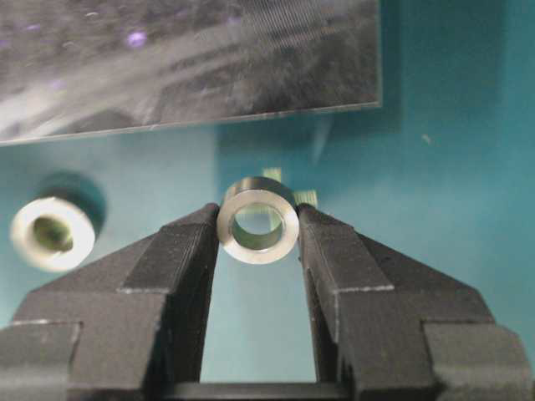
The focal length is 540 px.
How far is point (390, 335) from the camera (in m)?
0.08
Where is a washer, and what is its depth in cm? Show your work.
Location: (247, 246)
Edge pixels: (258, 177), (258, 263)
Apparent span = 263 - 177 = 86 px
Real span ≈ 2.6 cm
Depth = focal length · real span / apparent span = 540 · 2.6 / 86 = 16.3 cm
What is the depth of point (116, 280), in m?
0.09
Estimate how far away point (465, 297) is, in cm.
8.6
